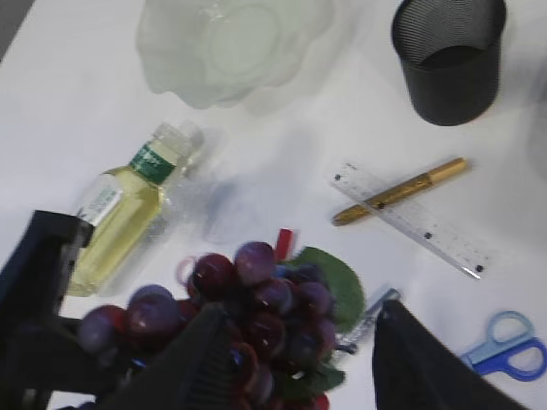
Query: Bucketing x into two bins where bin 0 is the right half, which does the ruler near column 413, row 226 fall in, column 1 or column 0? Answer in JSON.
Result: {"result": "column 0"}
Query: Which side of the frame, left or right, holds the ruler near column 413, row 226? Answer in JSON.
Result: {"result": "right"}
